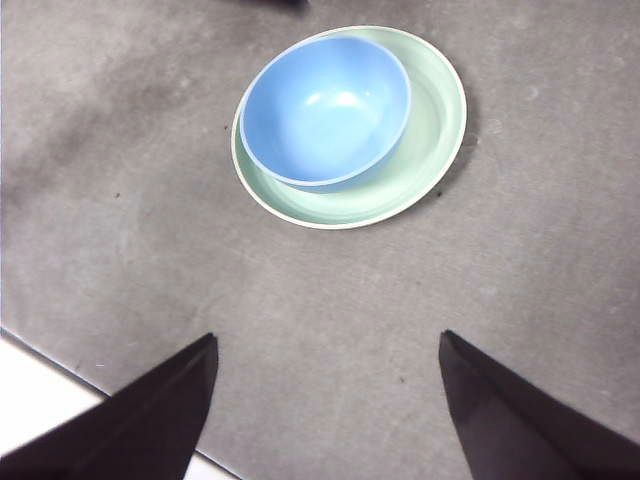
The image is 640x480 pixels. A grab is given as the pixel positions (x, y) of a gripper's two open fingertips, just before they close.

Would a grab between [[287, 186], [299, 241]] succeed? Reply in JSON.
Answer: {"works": false, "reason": "off_balance"}

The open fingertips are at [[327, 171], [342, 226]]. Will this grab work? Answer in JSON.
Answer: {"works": true}

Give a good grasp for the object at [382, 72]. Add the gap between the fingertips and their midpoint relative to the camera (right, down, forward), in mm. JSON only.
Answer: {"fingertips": [[231, 143], [298, 133]], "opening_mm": 63, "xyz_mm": [-56, -89, 399]}

